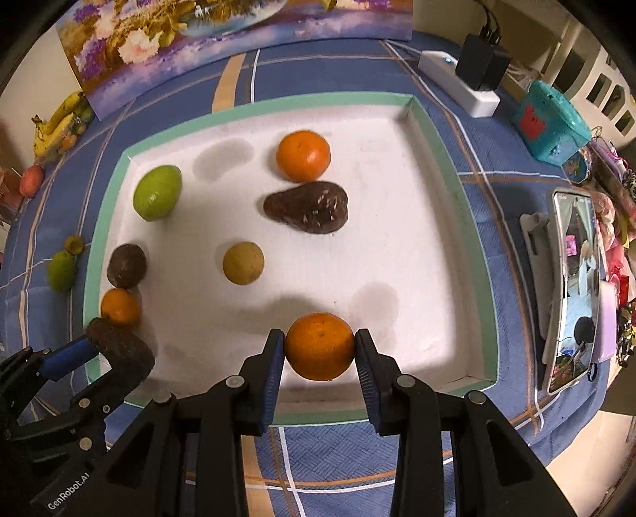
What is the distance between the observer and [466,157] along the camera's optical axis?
174 millimetres

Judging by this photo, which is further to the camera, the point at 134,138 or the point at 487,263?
the point at 134,138

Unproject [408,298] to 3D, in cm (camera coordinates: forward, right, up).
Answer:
(14.8, 5.9, -1.6)

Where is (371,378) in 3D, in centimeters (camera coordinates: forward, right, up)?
(8.3, 2.0, -3.9)

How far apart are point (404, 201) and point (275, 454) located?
0.652 ft

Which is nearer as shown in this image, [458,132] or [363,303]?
[363,303]

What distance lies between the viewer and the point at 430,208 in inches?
6.43

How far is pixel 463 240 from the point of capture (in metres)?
0.142

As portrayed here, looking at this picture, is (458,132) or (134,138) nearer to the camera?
(458,132)

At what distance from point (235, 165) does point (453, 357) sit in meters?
0.222

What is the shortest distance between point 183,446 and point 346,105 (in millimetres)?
246

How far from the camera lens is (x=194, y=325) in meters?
0.152

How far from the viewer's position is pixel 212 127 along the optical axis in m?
0.181

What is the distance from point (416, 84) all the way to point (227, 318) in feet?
1.035

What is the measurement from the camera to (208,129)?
0.592 ft

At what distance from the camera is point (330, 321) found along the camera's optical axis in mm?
115

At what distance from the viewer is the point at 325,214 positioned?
0.137 metres

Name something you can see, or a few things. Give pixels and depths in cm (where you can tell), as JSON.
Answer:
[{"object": "power strip", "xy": [456, 86], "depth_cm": 18.5}, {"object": "orange", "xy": [303, 156], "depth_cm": 14.8}, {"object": "flower painting", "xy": [223, 44]}, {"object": "brown fruit", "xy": [308, 207], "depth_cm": 13.9}, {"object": "small yellow-green fruit", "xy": [243, 263], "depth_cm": 13.8}]
